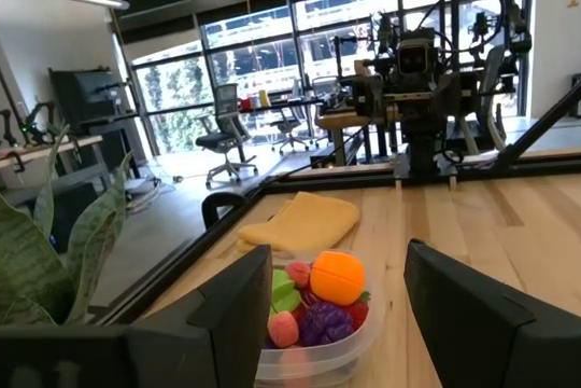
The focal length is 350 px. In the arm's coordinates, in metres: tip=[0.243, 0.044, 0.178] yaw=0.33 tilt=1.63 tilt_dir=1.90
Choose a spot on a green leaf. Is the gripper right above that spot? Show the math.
Green leaf: pixel (10, 267)
Where the gripper would land: below the image
Error right in the image ≈ -0.185 m
Error up in the image ≈ 0.079 m
Image right, in the arm's axes = (cos(yaw), sin(yaw)) = (cos(0.33), sin(0.33)) = (0.946, 0.324)
Image up, in the arm's axes = (-sin(yaw), cos(yaw)) = (-0.324, 0.946)
Move = error right × image right + error up × image up = -0.185 × (0.946, 0.324) + 0.079 × (-0.324, 0.946) = (-0.201, 0.015) m
New position = tip + move = (0.243, 0.044) + (-0.201, 0.015) = (0.042, 0.059) m
Length of the move = √((-0.201)² + 0.015²) = 0.202 m
Lined up (within 0.02 m)? 0.202 ≥ 0.02, so no
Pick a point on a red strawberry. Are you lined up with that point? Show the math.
Red strawberry: pixel (358, 308)
Where the gripper would land: below the image
Error right in the image ≈ 0.021 m
Error up in the image ≈ 0.186 m
Image right, in the arm's axes = (cos(yaw), sin(yaw)) = (cos(0.33), sin(0.33)) = (0.946, 0.324)
Image up, in the arm's axes = (-sin(yaw), cos(yaw)) = (-0.324, 0.946)
Move = error right × image right + error up × image up = 0.021 × (0.946, 0.324) + 0.186 × (-0.324, 0.946) = (-0.040, 0.183) m
New position = tip + move = (0.243, 0.044) + (-0.040, 0.183) = (0.203, 0.227) m
Length of the move = √((-0.040)² + 0.183²) = 0.187 m
Lined up (within 0.02 m)? 0.187 ≥ 0.02, so no
